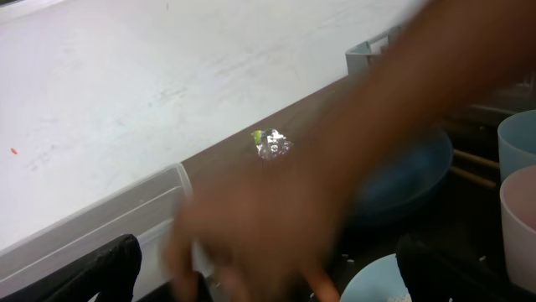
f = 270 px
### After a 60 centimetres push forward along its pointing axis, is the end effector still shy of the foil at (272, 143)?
nope

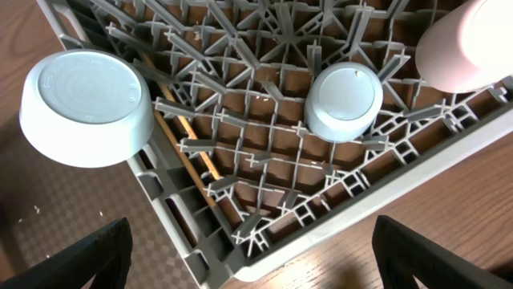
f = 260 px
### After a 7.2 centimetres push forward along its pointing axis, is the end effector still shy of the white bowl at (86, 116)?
yep

